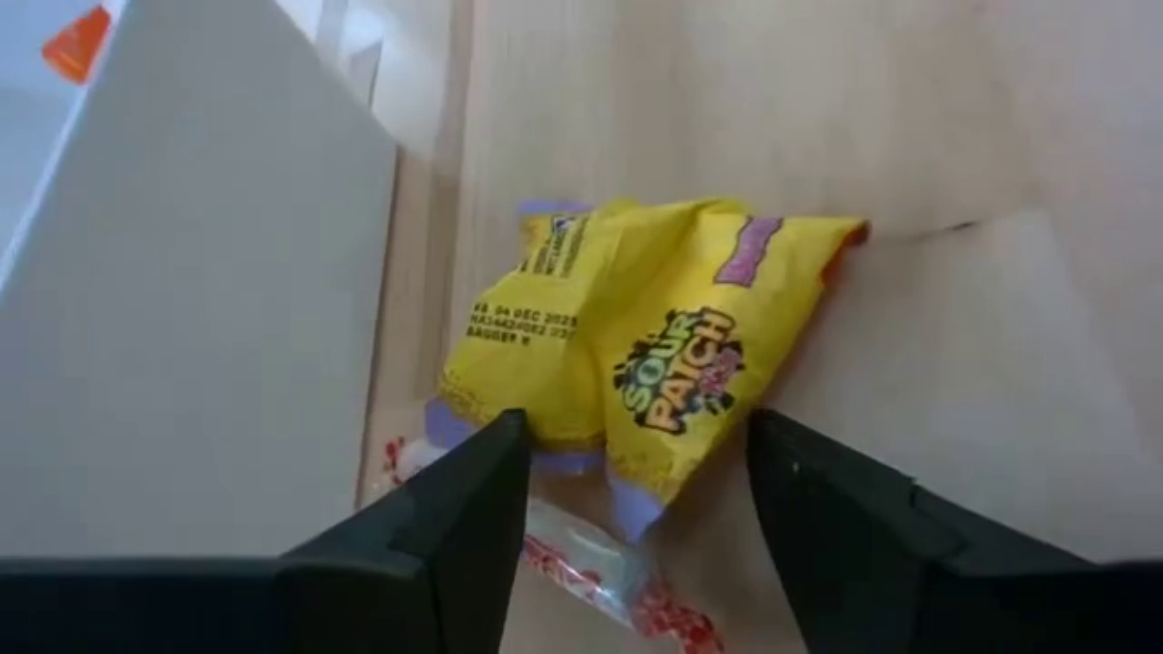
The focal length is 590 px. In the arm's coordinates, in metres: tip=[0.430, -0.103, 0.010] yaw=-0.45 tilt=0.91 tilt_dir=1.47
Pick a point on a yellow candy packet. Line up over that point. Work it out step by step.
Yellow candy packet: at (635, 346)
Where the gripper would land: (641, 434)
Offset right in the image ≈ 0.004 m
Offset up in the image ≈ 0.013 m
Image right, in the arm's axes = (cos(yaw), sin(yaw)) = (cos(-0.45), sin(-0.45)) = (0.900, -0.435)
Image up, in the arm's axes = (-sin(yaw), cos(yaw)) = (0.435, 0.900)
Move = offset right × image right + offset up × image up = 0.004 × (0.900, -0.435) + 0.013 × (0.435, 0.900) = (0.009, 0.010) m
New position = tip + move = (0.430, -0.103) + (0.009, 0.010) = (0.439, -0.093) m
Distance to move = √(0.009² + 0.010²) = 0.013 m
Lined up before moving (within 0.02 m)? 0.013 < 0.02, so yes
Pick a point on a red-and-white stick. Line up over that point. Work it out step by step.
Red-and-white stick: at (600, 567)
Where the gripper would land: (641, 434)
Offset right in the image ≈ -0.009 m
Offset up in the image ≈ -0.022 m
Image right, in the arm's axes = (cos(yaw), sin(yaw)) = (cos(-0.45), sin(-0.45)) = (0.900, -0.435)
Image up, in the arm's axes = (-sin(yaw), cos(yaw)) = (0.435, 0.900)
Move = offset right × image right + offset up × image up = -0.009 × (0.900, -0.435) + (-0.022) × (0.435, 0.900) = (-0.018, -0.016) m
New position = tip + move = (0.430, -0.103) + (-0.018, -0.016) = (0.412, -0.119) m
Distance to move = √((-0.018)² + (-0.016)²) = 0.024 m
Lined up before moving (within 0.02 m)? 0.024 ≥ 0.02, so no
